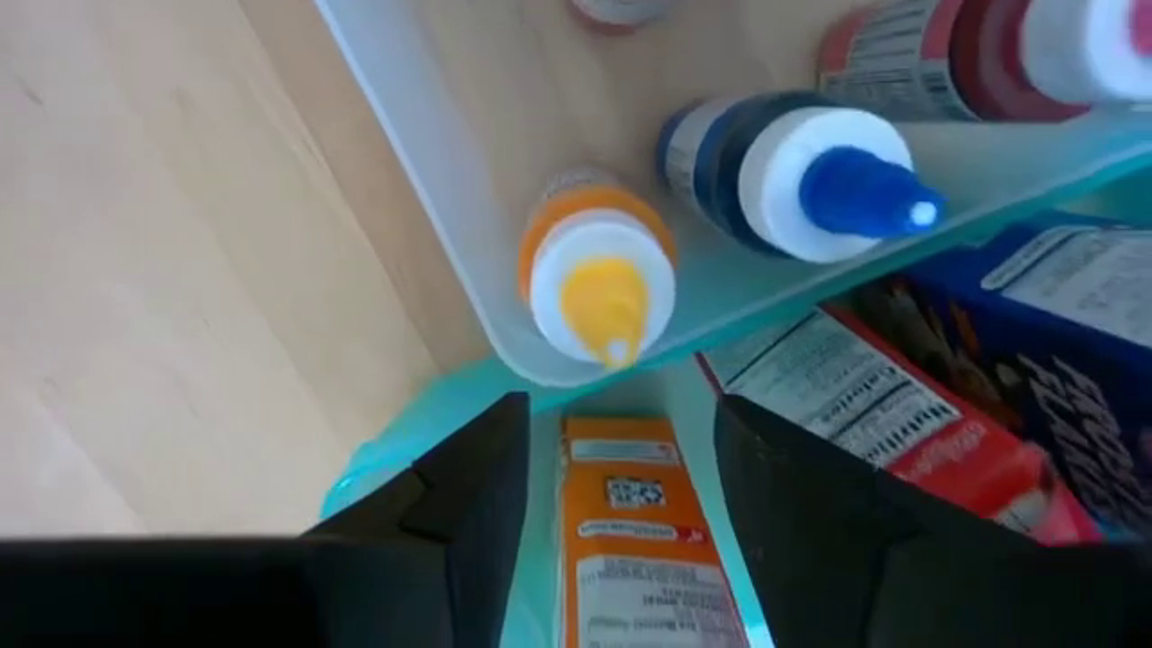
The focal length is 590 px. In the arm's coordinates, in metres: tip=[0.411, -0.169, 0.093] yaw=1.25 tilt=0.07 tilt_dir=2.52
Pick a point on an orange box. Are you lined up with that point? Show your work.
Orange box: pixel (636, 542)
Spot straight below the gripper: (598, 288)
Offset right in the image ~ 0.005 m
Offset up in the image ~ -0.045 m
Image right, in the arm's axes = (cos(yaw), sin(yaw)) = (cos(1.25), sin(1.25)) = (0.315, 0.949)
Image up, in the arm's axes = (-sin(yaw), cos(yaw)) = (-0.949, 0.315)
Move = offset right * image right + offset up * image up = 0.005 * (0.315, 0.949) + (-0.045) * (-0.949, 0.315) = (0.044, -0.009) m
Goal = tip + move = (0.411, -0.169) + (0.044, -0.009) = (0.455, -0.178) m
Length of the move = sqrt(0.044**2 + (-0.009)**2) = 0.045 m
Lined up (within 0.02 m)? 0.045 >= 0.02, so no
